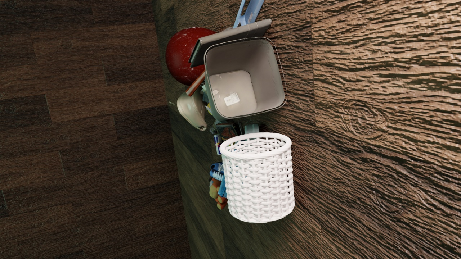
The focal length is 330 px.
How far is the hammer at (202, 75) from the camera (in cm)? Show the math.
Opposite edges: (230, 27), (188, 95)
Real span across the line of sight ≈ 27.2 cm
Span in the image = √((230 − 188)² + (95 − 27)²) = 80 px
Depth = focal length × real span ÷ span in the image = 330 × 27.2 ÷ 80 = 112.2 cm
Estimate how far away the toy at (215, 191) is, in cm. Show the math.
Opposite edges: (211, 178), (222, 209)
Real span across the line of sight ≈ 15.9 cm
Span in the image = √((222 − 211)² + (209 − 178)²) = 33 px
Depth = focal length × real span ÷ span in the image = 330 × 15.9 ÷ 33 = 159.0 cm
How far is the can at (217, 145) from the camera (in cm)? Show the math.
Opposite edges: (216, 134), (220, 154)
Real span across the line of sight ≈ 9.8 cm
Span in the image = √((220 − 216)² + (154 − 134)²) = 20 px
Depth = focal length × real span ÷ span in the image = 330 × 9.8 ÷ 20 = 161.7 cm
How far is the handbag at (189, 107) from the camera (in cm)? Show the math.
Opposite edges: (196, 89), (205, 130)
Real span across the line of sight ≈ 19.1 cm
Span in the image = √((205 − 196)² + (130 − 89)²) = 42 px
Depth = focal length × real span ÷ span in the image = 330 × 19.1 ÷ 42 = 150.1 cm
